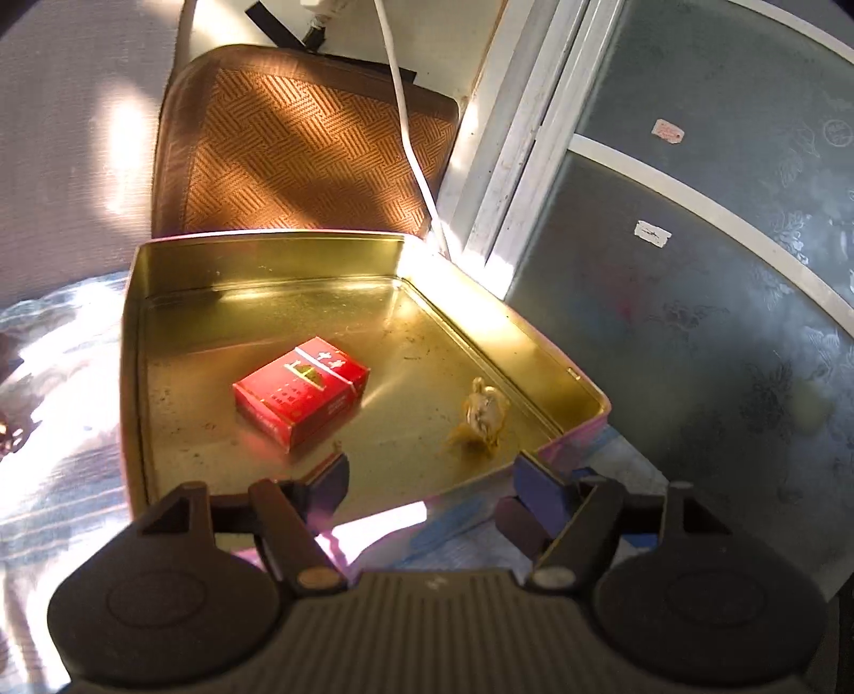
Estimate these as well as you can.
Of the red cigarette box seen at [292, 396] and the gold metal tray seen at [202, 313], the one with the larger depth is the gold metal tray.
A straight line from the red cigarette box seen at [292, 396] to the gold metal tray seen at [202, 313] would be 6.2 inches long.
